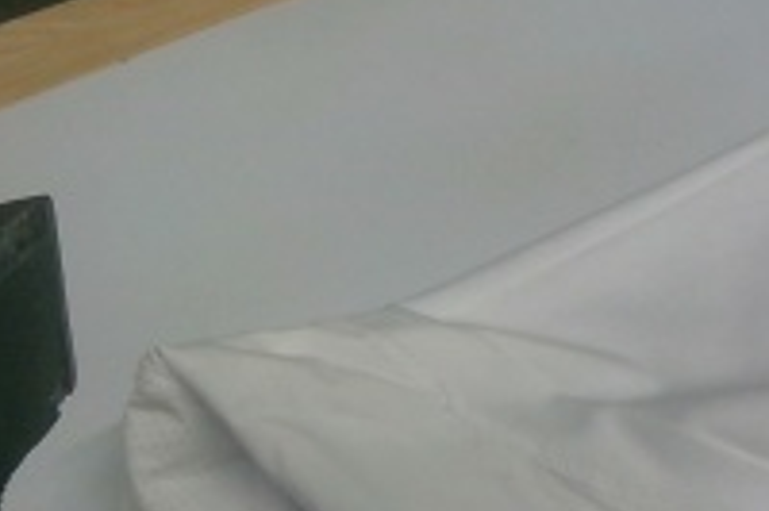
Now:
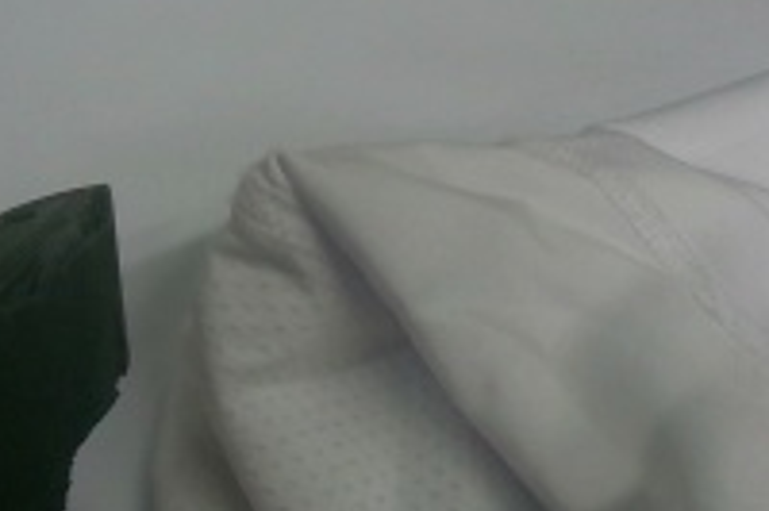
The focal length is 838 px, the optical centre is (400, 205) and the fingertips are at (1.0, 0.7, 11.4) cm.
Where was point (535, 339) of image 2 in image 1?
[317, 432]
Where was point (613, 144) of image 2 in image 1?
[388, 315]
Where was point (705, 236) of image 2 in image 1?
[444, 363]
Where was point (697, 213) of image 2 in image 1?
[439, 350]
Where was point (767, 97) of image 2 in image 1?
[507, 268]
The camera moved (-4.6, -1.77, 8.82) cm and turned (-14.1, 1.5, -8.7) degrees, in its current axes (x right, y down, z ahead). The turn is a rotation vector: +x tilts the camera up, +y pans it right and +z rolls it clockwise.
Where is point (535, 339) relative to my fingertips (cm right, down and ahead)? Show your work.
Same point in image 1: (317, 432)
Lens distortion: small
Corrected for the turn = (317, 432) rotated by (14.1, -1.5, 8.7) degrees = (281, 205)
Shift in x = 281 - 535 = -254 px
Pixels from centre = 281 - 400 = -119 px
Depth = (focal length * move right - pixels from centre * move ahead) / shift = (838 * (-4.6) - (-119) * 8.82) / (-254) = (-3854.8 - (-1049.58)) / (-254) = -2805.22 / (-254) = 11.0 cm
Right of the camera = (x - centre x) * depth / focal length = (535 - 400) * 11.0 / 838 = 1.8 cm
Down from the camera = (y - centre y) * depth / focal length = (339 - 205) * 11.0 / 838 = 1.8 cm
From the fingertips = (right, down, depth) - fingertips = (1.8, 1.8, 11.0) - (1.0, 0.7, 11.4) = (0.8, 1.1, -0.4) cm
Would closing now pinch that exact spot? yes
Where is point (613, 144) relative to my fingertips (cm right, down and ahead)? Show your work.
Same point in image 1: (388, 315)
Lens distortion: small
Corrected for the turn = (388, 315) rotated by (14.1, -1.5, 8.7) degrees = (365, 104)
Shift in x = 365 - 613 = -248 px
Pixels from centre = 365 - 400 = -35 px
Depth = (focal length * move right - pixels from centre * move ahead) / shift = (838 * (-4.6) - (-35) * 8.82) / (-248) = (-3854.8 - (-308.7)) / (-248) = -3546.1 / (-248) = 14.3 cm
Right of the camera = (x - centre x) * depth / focal length = (613 - 400) * 14.3 / 838 = 3.6 cm
Down from the camera = (y - centre y) * depth / focal length = (144 - 205) * 14.3 / 838 = -1.0 cm
From the fingertips = (right, down, depth) - fingertips = (3.6, -1.0, 14.3) - (1.0, 0.7, 11.4) = (2.6, -1.7, 2.9) cm
Would closing now pinch that exact spot? no
